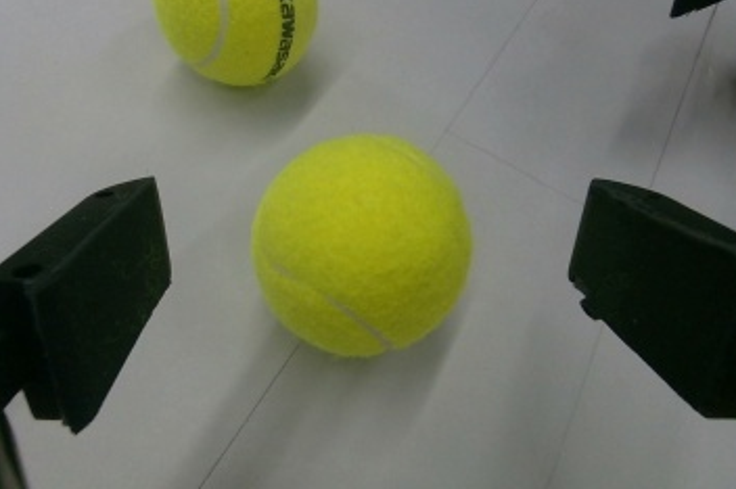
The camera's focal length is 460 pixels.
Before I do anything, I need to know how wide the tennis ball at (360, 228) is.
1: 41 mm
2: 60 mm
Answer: 2
